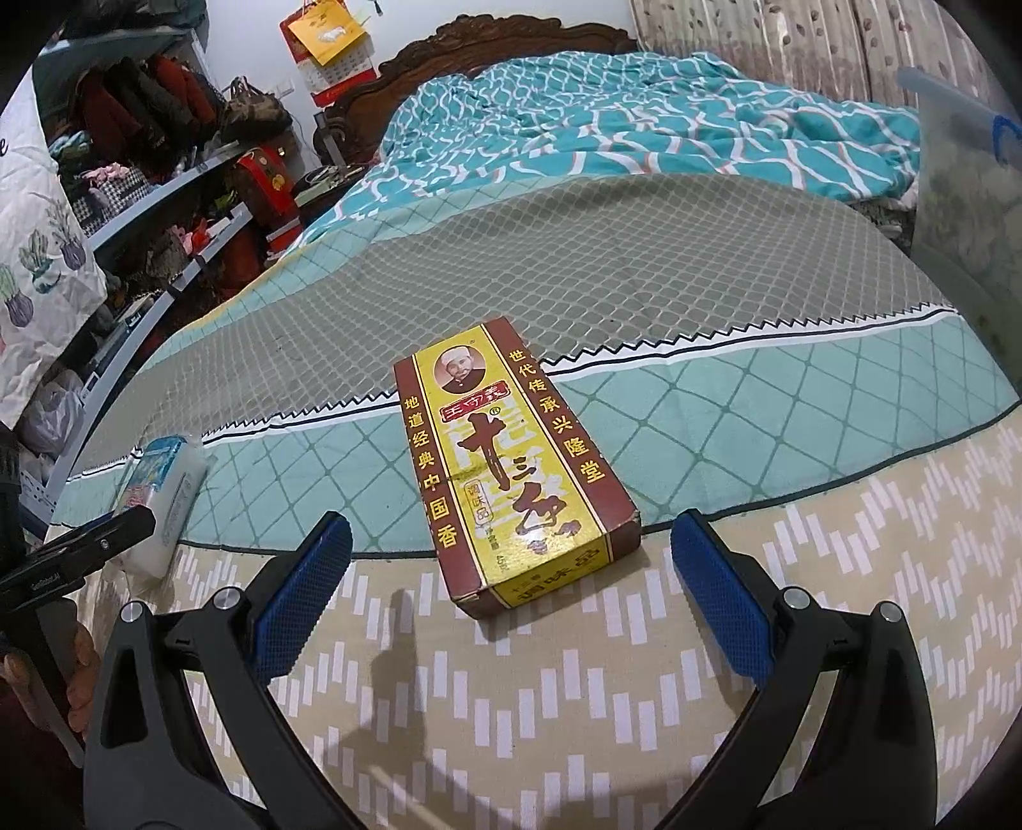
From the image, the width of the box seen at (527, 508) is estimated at 5.8 cm.
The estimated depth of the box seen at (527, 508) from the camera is 11.5 cm.
